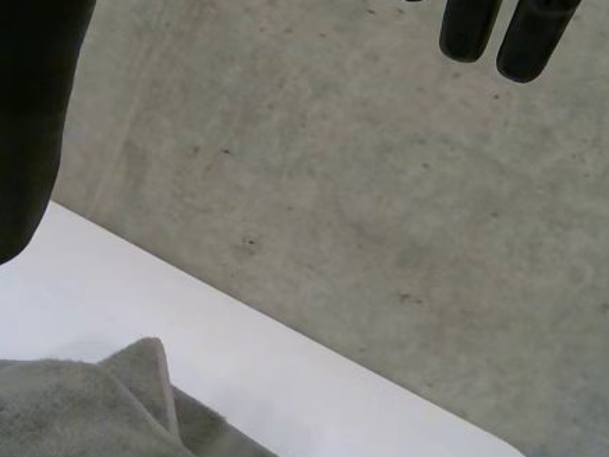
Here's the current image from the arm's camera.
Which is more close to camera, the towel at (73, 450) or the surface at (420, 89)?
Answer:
That's the towel at (73, 450).
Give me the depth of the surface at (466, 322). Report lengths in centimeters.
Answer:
Looks like 67.7 centimeters.
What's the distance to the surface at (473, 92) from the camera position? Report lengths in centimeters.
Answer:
That's 61.2 centimeters.
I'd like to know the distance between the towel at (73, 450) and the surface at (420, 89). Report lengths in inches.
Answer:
19.4 inches or so.
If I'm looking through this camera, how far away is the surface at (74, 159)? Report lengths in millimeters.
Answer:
713 millimeters, roughly.
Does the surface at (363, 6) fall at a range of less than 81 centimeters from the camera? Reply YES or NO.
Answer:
YES.
